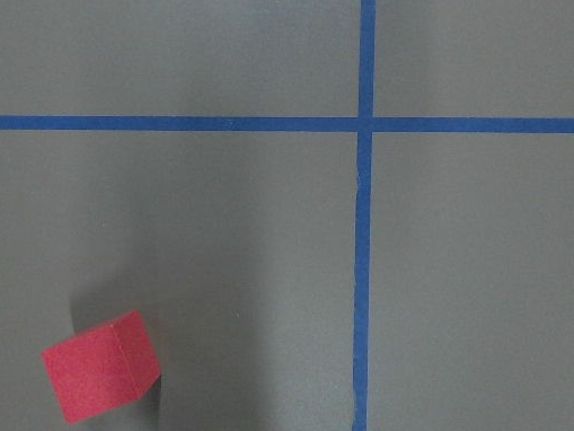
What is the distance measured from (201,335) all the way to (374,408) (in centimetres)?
13.2

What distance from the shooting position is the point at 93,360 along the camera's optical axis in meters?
0.32

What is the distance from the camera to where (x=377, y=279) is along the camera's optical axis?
0.37 meters

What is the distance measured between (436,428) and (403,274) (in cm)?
10.9

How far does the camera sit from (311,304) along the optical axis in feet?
1.21

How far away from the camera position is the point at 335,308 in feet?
1.21

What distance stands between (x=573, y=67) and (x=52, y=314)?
403 millimetres

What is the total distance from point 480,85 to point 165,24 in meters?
0.22

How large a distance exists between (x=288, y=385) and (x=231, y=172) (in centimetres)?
15.6

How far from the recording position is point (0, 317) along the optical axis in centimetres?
37.3

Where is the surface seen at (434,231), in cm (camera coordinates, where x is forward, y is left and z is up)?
(36.6, -10.2, -1.1)

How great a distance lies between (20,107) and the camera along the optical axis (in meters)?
0.37

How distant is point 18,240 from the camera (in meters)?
0.37

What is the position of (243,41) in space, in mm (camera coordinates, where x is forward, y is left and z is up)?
(362, 31, 123)

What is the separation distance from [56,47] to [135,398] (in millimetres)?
249

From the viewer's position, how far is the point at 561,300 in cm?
36.7

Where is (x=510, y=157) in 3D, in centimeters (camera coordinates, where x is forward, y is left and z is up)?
(36.3, -15.2, 4.0)

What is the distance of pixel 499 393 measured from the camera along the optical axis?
0.37 m
